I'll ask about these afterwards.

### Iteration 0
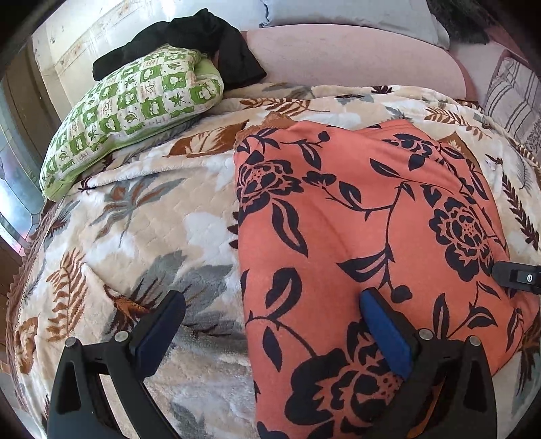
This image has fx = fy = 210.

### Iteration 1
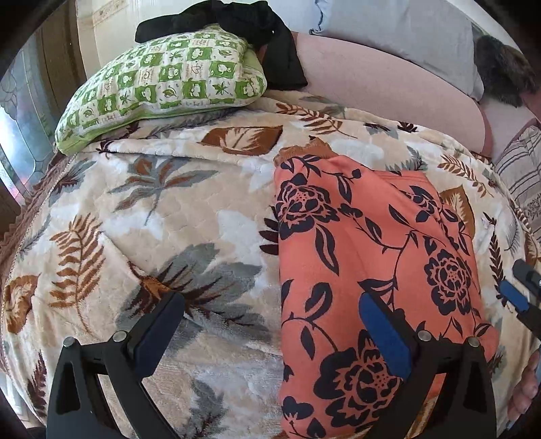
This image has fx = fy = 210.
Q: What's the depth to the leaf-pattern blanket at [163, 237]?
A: 20.7 centimetres
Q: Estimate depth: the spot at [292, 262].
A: 14.6 centimetres
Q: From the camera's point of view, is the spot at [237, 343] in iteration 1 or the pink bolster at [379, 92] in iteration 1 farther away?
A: the pink bolster at [379, 92] in iteration 1
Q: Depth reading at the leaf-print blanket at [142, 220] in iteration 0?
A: 21.4 centimetres
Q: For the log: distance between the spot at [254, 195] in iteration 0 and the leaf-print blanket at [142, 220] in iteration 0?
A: 16.0 centimetres
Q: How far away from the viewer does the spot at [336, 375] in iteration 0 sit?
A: 6.7 centimetres
